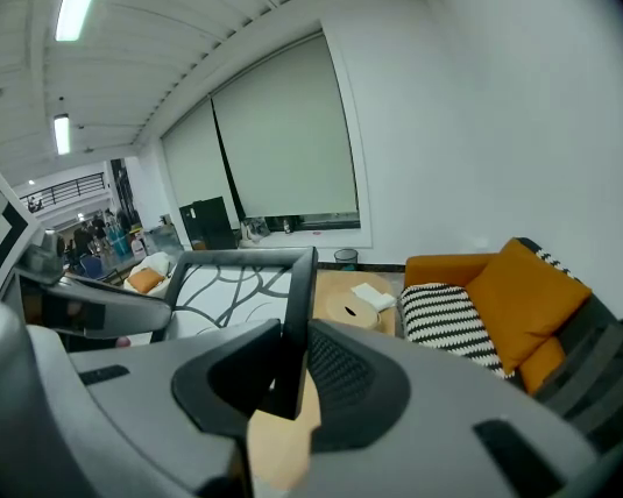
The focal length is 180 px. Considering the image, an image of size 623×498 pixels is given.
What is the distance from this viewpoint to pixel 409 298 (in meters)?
0.867

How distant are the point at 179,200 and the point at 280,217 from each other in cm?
236.4

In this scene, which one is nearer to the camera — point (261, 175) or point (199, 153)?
point (261, 175)

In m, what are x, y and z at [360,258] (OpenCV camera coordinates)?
(0.495, 0.102, 1.757)

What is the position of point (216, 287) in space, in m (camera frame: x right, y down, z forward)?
(-0.080, 0.034, 0.134)

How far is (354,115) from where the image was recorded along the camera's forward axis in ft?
4.050

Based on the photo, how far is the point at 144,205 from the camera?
3.307 metres

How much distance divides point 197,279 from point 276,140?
202.3 centimetres

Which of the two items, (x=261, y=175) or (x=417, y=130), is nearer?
(x=417, y=130)

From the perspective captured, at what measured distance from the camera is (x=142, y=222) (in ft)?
12.354

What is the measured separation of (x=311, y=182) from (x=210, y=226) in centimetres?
119.8

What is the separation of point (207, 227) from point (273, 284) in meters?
1.898

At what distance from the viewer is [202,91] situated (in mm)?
1613

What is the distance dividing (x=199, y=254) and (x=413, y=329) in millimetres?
850

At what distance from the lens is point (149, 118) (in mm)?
1929

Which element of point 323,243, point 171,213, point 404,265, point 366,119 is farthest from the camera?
point 171,213

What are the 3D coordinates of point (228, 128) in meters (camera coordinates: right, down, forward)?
(-1.082, -1.614, 1.874)

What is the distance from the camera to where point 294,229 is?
2.222 meters

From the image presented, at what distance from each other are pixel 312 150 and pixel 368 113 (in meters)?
0.648

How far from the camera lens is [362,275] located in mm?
998

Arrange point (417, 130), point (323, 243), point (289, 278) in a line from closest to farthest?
point (289, 278) → point (417, 130) → point (323, 243)

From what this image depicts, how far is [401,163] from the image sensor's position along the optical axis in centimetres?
125.3

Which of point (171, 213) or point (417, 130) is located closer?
point (417, 130)
